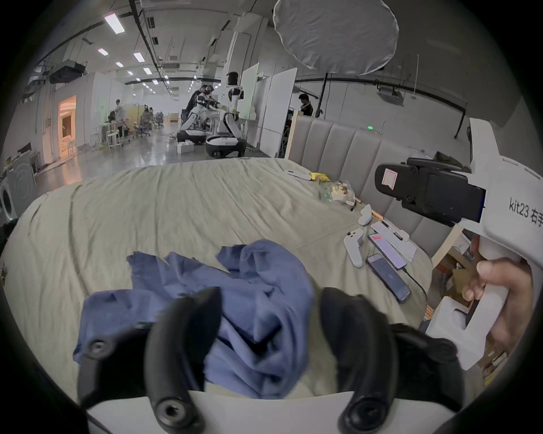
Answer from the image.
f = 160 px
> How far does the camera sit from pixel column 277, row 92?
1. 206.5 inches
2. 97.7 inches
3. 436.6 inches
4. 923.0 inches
2
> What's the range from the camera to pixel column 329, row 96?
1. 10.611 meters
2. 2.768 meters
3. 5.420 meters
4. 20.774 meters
3
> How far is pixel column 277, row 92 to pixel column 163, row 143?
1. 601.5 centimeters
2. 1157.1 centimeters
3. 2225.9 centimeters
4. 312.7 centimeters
4
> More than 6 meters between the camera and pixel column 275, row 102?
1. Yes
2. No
2
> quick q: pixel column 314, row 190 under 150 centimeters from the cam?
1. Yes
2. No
1
